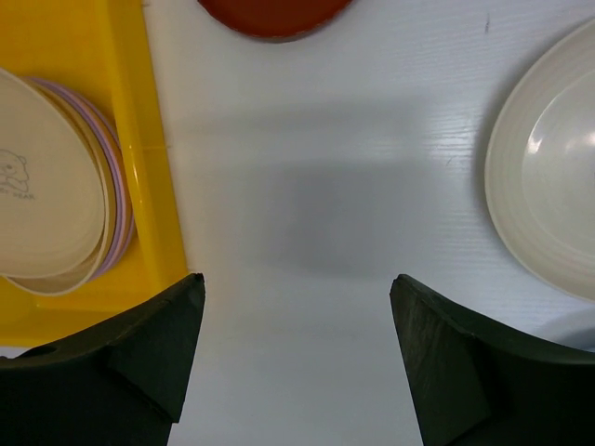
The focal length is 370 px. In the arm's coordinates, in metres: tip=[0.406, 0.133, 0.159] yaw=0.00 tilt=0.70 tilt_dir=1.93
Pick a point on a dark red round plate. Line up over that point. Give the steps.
Dark red round plate: at (267, 19)
Going straight down, the gripper lands at: (357, 212)
Error right in the image ≈ -0.072 m
Error up in the image ≈ 0.154 m
Image right, in the arm's axes = (cos(yaw), sin(yaw)) = (cos(0.00), sin(0.00)) = (1.000, 0.000)
Image up, in the arm's axes = (-sin(yaw), cos(yaw)) = (0.000, 1.000)
Move = error right × image right + error up × image up = -0.072 × (1.000, 0.000) + 0.154 × (0.000, 1.000) = (-0.072, 0.154) m
Target = tip + move = (0.406, 0.133) + (-0.072, 0.154) = (0.334, 0.287) m
Length of the move = √((-0.072)² + 0.154²) = 0.170 m
Lined up before moving (within 0.02 m)? 0.170 ≥ 0.02, so no
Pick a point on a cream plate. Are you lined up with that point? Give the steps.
Cream plate: at (540, 163)
Going straight down, the gripper lands at: (357, 212)
Error right in the image ≈ 0.132 m
Error up in the image ≈ 0.043 m
Image right, in the arm's axes = (cos(yaw), sin(yaw)) = (cos(0.00), sin(0.00)) = (1.000, 0.000)
Image up, in the arm's axes = (-sin(yaw), cos(yaw)) = (0.000, 1.000)
Move = error right × image right + error up × image up = 0.132 × (1.000, 0.000) + 0.043 × (0.000, 1.000) = (0.132, 0.043) m
Target = tip + move = (0.406, 0.133) + (0.132, 0.043) = (0.538, 0.176) m
Length of the move = √(0.132² + 0.043²) = 0.139 m
Lined up (within 0.02 m)? 0.139 ≥ 0.02, so no
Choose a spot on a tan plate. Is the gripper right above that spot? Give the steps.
Tan plate: at (52, 204)
Going straight down, the gripper lands at: (357, 212)
Error right in the image ≈ -0.264 m
Error up in the image ≈ 0.007 m
Image right, in the arm's axes = (cos(yaw), sin(yaw)) = (cos(0.00), sin(0.00)) = (1.000, 0.000)
Image up, in the arm's axes = (-sin(yaw), cos(yaw)) = (0.000, 1.000)
Move = error right × image right + error up × image up = -0.264 × (1.000, 0.000) + 0.007 × (0.000, 1.000) = (-0.264, 0.007) m
Target = tip + move = (0.406, 0.133) + (-0.264, 0.007) = (0.142, 0.140) m
Length of the move = √((-0.264)² + 0.007²) = 0.264 m
Lined up (within 0.02 m)? 0.264 ≥ 0.02, so no
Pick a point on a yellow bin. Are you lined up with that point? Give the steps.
Yellow bin: at (85, 45)
Going straight down, the gripper lands at: (357, 212)
Error right in the image ≈ -0.258 m
Error up in the image ≈ 0.151 m
Image right, in the arm's axes = (cos(yaw), sin(yaw)) = (cos(0.00), sin(0.00)) = (1.000, 0.000)
Image up, in the arm's axes = (-sin(yaw), cos(yaw)) = (0.000, 1.000)
Move = error right × image right + error up × image up = -0.258 × (1.000, 0.000) + 0.151 × (0.000, 1.000) = (-0.258, 0.151) m
Target = tip + move = (0.406, 0.133) + (-0.258, 0.151) = (0.148, 0.284) m
Length of the move = √((-0.258)² + 0.151²) = 0.299 m
Lined up (within 0.02 m)? 0.299 ≥ 0.02, so no
